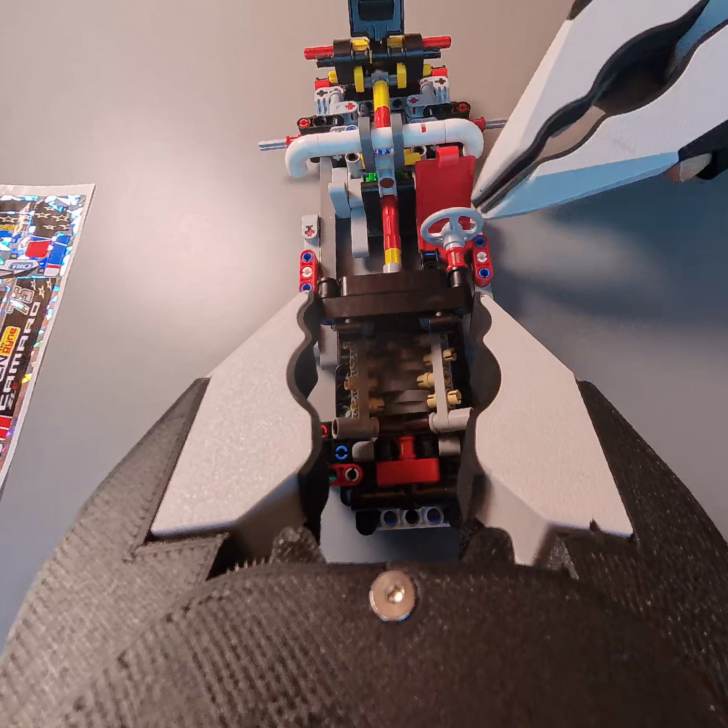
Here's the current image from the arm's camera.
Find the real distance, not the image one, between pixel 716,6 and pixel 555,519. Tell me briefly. Somewhere around 7.1 inches.
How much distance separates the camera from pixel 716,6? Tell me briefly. That's 4.4 inches.
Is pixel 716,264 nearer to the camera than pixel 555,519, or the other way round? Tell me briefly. Pixel 555,519 sits closer.
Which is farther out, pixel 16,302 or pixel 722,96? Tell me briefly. Pixel 16,302 is further away.
